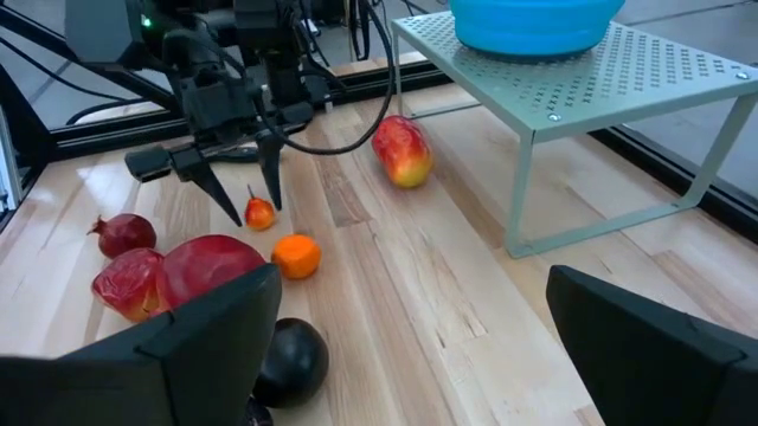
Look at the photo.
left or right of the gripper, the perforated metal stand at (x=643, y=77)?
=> right
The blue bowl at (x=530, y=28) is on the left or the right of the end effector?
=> right
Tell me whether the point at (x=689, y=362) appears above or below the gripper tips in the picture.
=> below
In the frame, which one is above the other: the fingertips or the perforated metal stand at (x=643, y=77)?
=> the perforated metal stand at (x=643, y=77)
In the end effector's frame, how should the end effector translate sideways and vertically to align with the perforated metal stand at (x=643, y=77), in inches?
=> right 8.1 / up 2.0
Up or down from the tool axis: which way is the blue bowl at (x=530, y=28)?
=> up
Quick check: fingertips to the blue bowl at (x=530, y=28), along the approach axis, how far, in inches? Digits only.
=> 10.1
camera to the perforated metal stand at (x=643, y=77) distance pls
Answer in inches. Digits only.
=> 12.5
